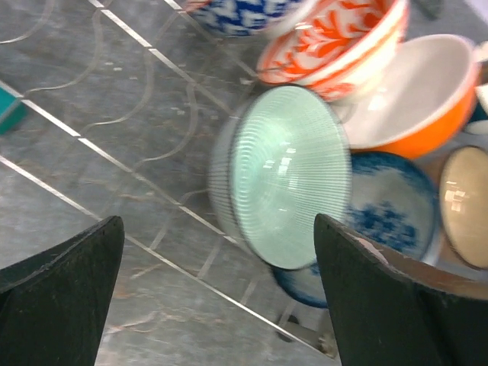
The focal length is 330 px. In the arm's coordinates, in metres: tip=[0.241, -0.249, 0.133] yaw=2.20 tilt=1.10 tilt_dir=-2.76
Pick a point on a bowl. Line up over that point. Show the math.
Bowl: pixel (280, 163)
Spot straight below the gripper: (149, 231)
Error right in the image ≈ 0.068 m
Error up in the image ≈ 0.044 m
Image right, in the arm's axes = (cos(yaw), sin(yaw)) = (cos(2.20), sin(2.20)) = (-0.589, 0.808)
Image up, in the arm's axes = (-sin(yaw), cos(yaw)) = (-0.808, -0.589)
Move = error right × image right + error up × image up = 0.068 × (-0.589, 0.808) + 0.044 × (-0.808, -0.589) = (-0.076, 0.029) m
Target = tip + move = (0.241, -0.249) + (-0.076, 0.029) = (0.165, -0.220) m
Distance to move = √((-0.076)² + 0.029²) = 0.081 m
Lined up already (within 0.02 m)? 0.081 ≥ 0.02, so no
